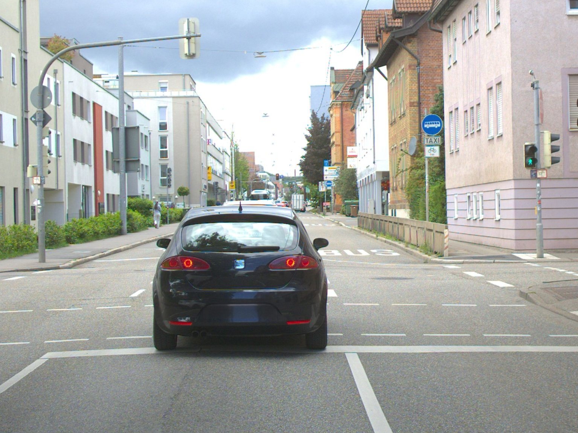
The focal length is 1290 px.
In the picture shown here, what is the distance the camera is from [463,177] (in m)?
43.2

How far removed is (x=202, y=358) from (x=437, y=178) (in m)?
39.3

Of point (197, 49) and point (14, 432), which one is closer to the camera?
point (14, 432)

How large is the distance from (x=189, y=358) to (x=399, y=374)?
218cm

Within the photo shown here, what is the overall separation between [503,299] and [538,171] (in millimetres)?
12457

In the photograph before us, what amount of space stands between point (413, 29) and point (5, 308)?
4678 centimetres

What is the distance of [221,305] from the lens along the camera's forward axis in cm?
1183

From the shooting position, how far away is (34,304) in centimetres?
1974

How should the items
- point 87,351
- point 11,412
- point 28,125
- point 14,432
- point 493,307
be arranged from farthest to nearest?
point 28,125, point 493,307, point 87,351, point 11,412, point 14,432

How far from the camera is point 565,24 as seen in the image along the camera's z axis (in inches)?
1244

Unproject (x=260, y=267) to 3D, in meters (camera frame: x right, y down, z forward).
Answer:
(-0.27, 0.47, 12.03)

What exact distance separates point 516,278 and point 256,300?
12908 millimetres

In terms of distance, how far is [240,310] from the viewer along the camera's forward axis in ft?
39.0

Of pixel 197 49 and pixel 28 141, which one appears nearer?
pixel 197 49

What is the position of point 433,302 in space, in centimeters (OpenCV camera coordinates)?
(216, 127, 1918)

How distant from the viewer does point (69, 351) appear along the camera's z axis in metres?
13.3

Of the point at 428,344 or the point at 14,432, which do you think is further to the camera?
the point at 428,344

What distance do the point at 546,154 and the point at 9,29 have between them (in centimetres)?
3297

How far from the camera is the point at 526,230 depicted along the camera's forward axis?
31672 mm

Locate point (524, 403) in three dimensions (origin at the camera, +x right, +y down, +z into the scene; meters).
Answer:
(1.76, 1.40, 9.65)

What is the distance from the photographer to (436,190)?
5066 centimetres

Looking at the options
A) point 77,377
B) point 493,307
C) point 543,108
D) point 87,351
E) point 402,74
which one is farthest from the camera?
point 402,74

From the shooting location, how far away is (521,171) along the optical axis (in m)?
32.1
